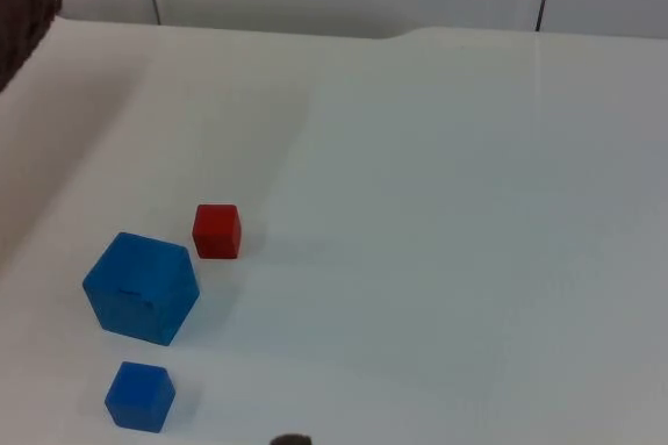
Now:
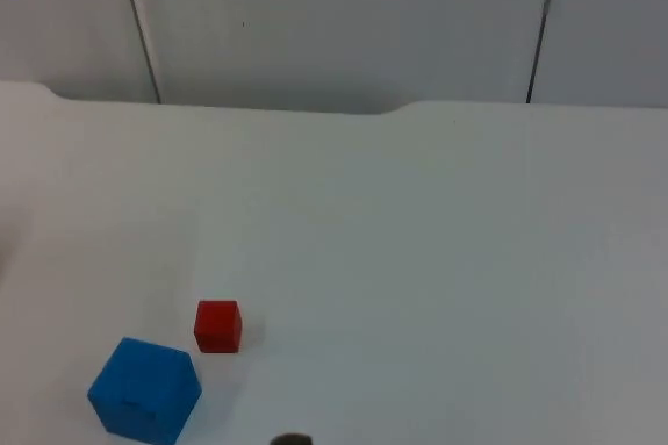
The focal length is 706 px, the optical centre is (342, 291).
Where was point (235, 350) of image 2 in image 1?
[234, 256]
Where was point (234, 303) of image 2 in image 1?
[233, 209]
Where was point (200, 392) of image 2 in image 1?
[198, 293]
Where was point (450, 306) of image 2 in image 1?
[453, 220]
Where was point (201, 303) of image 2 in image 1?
[200, 207]
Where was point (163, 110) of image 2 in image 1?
[163, 32]
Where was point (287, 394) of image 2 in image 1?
[287, 299]
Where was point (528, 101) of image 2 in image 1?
[537, 30]
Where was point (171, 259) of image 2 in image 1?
[169, 171]
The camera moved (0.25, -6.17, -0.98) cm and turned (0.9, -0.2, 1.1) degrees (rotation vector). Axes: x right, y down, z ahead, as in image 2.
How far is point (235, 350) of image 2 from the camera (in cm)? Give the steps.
Same point in image 1: (234, 256)
Lens distortion: small
With the camera's turn undone = (234, 256) rotated by (-0.9, 0.2, -1.1) degrees = (236, 269)
Shift in y = 269 − 350 = -81 px
Pixels from centre = 269 − 291 = -22 px
Depth = (focal length × move down − pixels from centre × move ahead) ÷ shift = (706 × (-6.17) − (-22) × (-0.98)) ÷ (-81) = (-4356.02 − 21.56) ÷ (-81) = -4377.58 ÷ (-81) = 54.0 cm
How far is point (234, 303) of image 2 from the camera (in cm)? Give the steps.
Same point in image 1: (233, 209)
Lens distortion: small
With the camera's turn undone = (233, 209) rotated by (-0.9, 0.2, -1.1) degrees = (234, 222)
Shift in y = 222 − 303 = -81 px
Pixels from centre = 222 − 291 = -69 px
Depth = (focal length × move down − pixels from centre × move ahead) ÷ shift = (706 × (-6.17) − (-69) × (-0.98)) ÷ (-81) = (-4356.02 − 67.62) ÷ (-81) = -4423.64 ÷ (-81) = 54.6 cm
